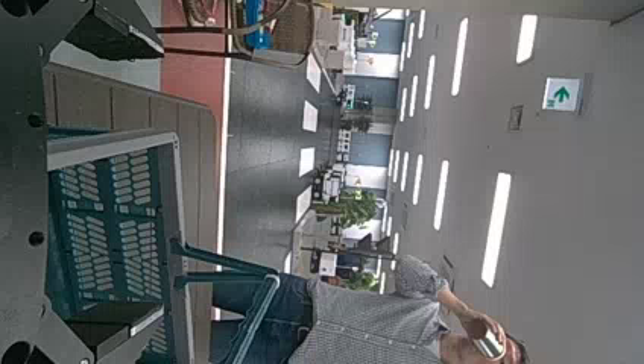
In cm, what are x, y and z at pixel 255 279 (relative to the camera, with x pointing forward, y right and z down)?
(36.4, -7.5, 10.4)

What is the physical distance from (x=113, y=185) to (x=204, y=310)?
56.0 cm

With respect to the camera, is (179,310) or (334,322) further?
(334,322)

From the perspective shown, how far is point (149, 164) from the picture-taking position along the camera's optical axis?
0.34m

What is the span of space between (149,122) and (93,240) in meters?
0.23

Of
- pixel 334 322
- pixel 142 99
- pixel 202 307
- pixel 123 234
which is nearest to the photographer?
pixel 123 234

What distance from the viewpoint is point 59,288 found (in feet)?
1.29

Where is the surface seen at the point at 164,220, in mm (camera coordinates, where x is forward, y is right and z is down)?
(360, -175, 38)

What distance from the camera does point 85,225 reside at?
0.38m

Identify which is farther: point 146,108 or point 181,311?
point 146,108

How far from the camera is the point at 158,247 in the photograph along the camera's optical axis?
371mm

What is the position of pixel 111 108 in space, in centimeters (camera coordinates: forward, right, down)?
(46.4, -30.1, -11.0)

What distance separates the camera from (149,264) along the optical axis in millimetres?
379

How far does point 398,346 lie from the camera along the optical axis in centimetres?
108.2

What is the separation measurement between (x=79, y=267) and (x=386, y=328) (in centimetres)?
96.1

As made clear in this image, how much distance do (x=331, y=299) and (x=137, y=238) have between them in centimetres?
94.3

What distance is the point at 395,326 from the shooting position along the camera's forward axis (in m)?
1.11

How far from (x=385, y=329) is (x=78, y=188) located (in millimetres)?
1012

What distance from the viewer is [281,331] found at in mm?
1147

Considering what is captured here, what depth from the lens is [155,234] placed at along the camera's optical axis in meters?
0.37

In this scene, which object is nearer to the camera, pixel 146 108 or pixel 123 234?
pixel 123 234

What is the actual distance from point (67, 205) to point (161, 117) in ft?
0.81

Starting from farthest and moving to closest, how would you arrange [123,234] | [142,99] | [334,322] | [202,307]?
1. [334,322]
2. [202,307]
3. [142,99]
4. [123,234]
